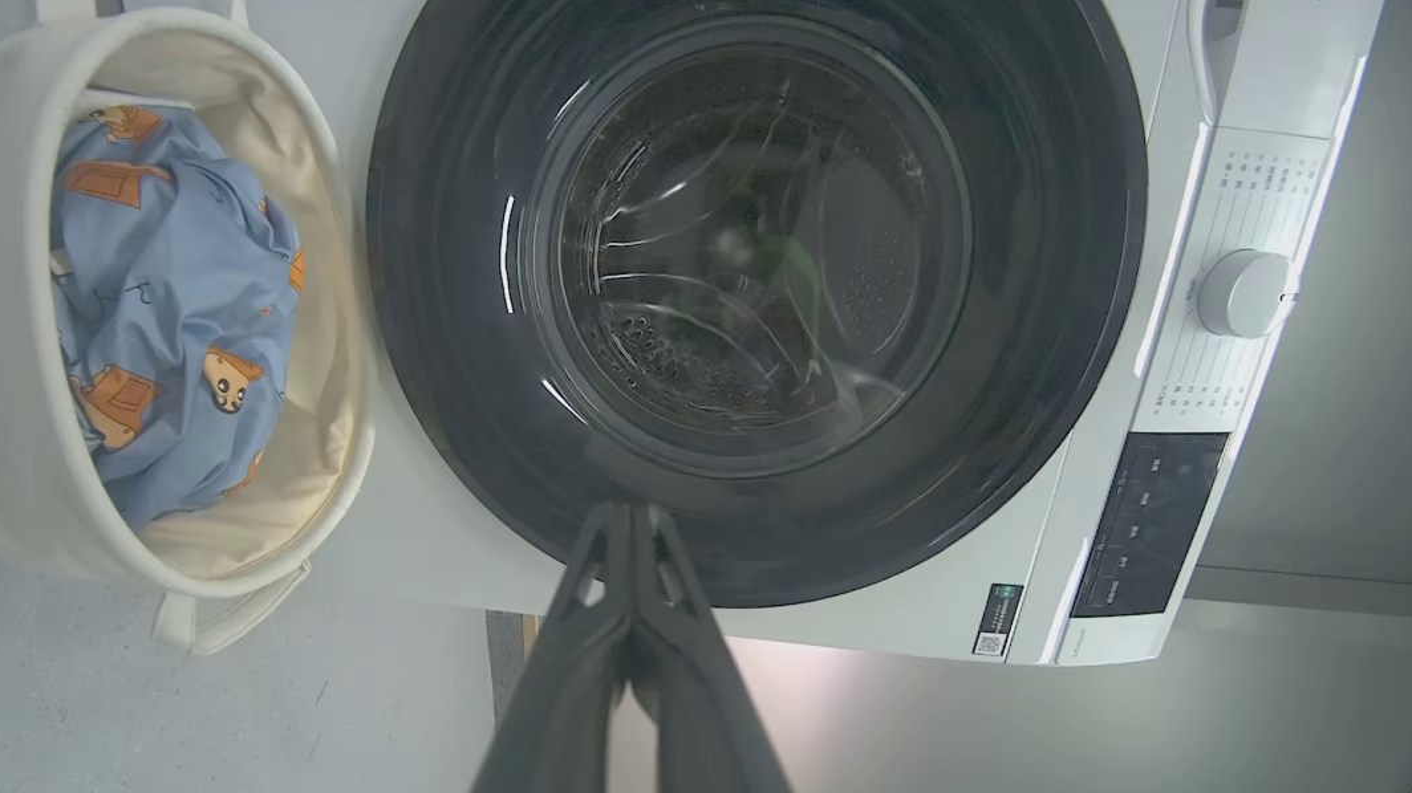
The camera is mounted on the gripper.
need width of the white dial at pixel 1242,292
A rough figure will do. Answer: 2 inches
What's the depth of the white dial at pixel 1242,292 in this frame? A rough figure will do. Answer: 16 inches
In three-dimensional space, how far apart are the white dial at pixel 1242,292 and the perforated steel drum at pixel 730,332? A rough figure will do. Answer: 13 inches
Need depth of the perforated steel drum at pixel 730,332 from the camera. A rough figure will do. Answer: 19 inches
